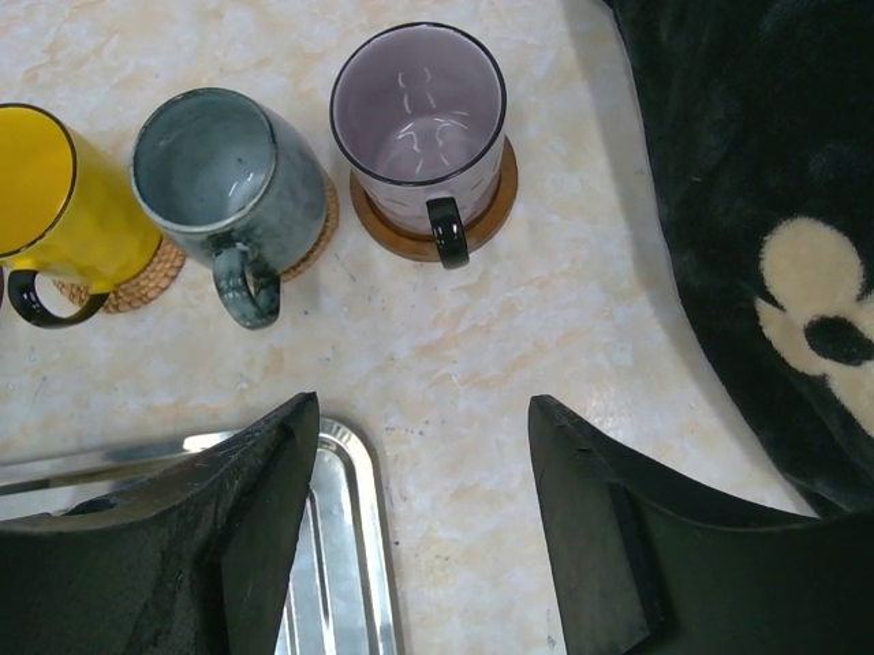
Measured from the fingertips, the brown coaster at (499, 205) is 220 mm away.
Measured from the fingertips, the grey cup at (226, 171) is 265 mm away.
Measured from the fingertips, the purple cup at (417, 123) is 239 mm away.
